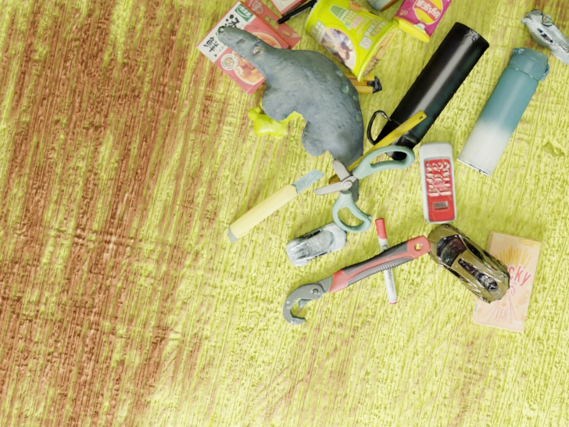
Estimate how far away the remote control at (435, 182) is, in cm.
119.7
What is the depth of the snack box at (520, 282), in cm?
120.5
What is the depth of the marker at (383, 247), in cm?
119.9
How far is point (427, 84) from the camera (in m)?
1.128
